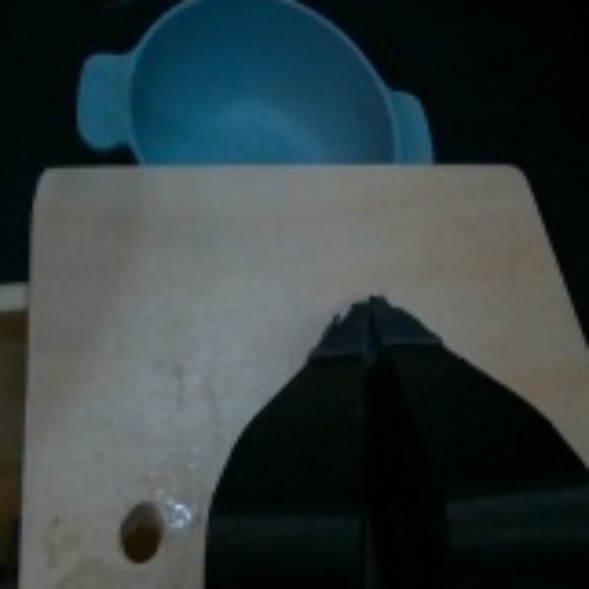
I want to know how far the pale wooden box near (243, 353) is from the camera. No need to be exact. 15 centimetres.
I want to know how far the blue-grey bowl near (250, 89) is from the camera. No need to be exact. 33 centimetres.
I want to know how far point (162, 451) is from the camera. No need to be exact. 13 centimetres.
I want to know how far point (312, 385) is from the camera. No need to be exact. 10 centimetres.
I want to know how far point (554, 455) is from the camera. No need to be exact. 8 centimetres.
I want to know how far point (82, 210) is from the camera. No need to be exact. 15 centimetres.
